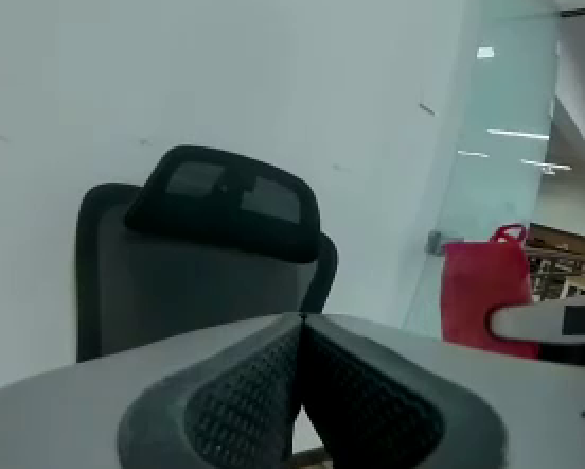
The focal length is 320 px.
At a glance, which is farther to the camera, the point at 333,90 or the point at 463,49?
the point at 463,49

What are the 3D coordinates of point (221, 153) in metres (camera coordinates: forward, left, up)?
(0.571, 0.133, 0.146)

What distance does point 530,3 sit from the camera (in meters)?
1.071

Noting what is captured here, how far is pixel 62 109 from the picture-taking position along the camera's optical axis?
495 millimetres

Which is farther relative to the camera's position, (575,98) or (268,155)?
(575,98)

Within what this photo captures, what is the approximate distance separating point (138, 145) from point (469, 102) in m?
1.085

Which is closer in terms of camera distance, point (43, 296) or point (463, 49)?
point (43, 296)

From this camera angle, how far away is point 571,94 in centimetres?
194.1

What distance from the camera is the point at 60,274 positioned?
0.575 meters

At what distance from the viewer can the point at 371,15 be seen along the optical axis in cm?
73.8

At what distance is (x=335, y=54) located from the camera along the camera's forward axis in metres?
0.726

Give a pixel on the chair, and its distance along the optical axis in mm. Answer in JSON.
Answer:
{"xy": [187, 264], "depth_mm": 609}

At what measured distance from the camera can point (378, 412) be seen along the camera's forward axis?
0.081 meters

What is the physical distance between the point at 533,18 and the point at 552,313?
171.8cm

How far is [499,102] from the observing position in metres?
1.084

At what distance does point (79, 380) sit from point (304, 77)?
764 millimetres

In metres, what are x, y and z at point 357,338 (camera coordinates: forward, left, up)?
(0.099, -0.019, -0.032)

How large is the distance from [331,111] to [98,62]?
0.554 m
